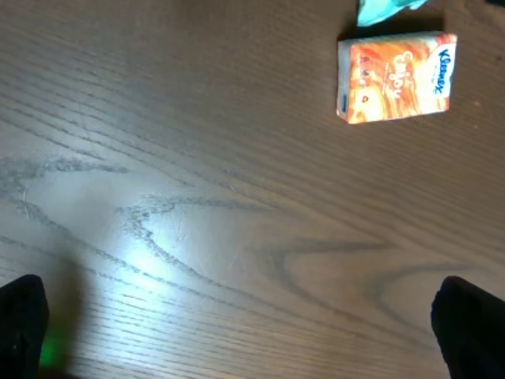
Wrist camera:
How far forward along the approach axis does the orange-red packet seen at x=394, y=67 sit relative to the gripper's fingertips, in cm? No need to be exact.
18 centimeters
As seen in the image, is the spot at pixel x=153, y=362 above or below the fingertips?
below
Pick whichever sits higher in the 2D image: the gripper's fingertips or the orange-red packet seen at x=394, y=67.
the orange-red packet seen at x=394, y=67
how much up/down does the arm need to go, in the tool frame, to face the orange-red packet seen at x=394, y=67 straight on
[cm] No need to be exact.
up: 1 centimeter
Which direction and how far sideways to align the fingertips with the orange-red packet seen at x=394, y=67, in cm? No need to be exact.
right: 10 centimeters
